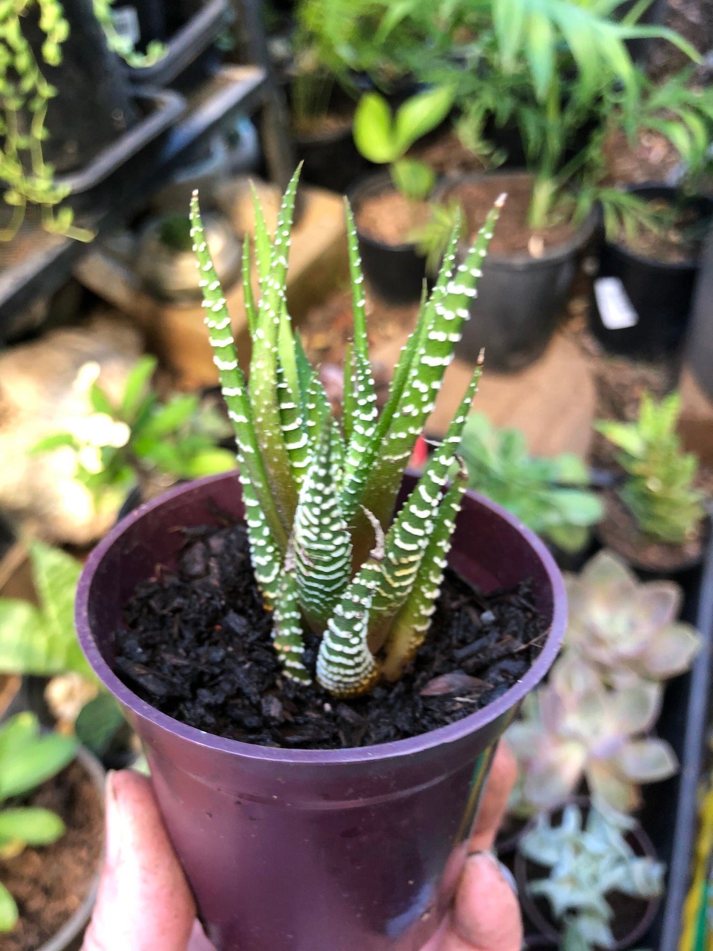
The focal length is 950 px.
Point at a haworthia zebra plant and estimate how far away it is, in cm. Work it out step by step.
Pixel: (339, 465)
Edge pixels: (298, 172), (362, 690)
Span in pixels = √((362 − 298)² + (690 − 172)²) = 522 px
Physical span ≈ 9.7 cm
Distance = focal length × physical span / span in pixels = 950 × 9.7 / 522 = 17.7 cm
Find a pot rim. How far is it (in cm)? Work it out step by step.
Pixel: (318, 753)
Edge pixels: (79, 639), (546, 669)
Span in pixels = √((546 − 79)² + (669 − 639)²) = 468 px
Physical span ≈ 8.4 cm
Distance = focal length × physical span / span in pixels = 950 × 8.4 / 468 = 17.1 cm
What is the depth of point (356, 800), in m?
0.170
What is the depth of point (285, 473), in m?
0.184
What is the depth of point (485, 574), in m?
0.223
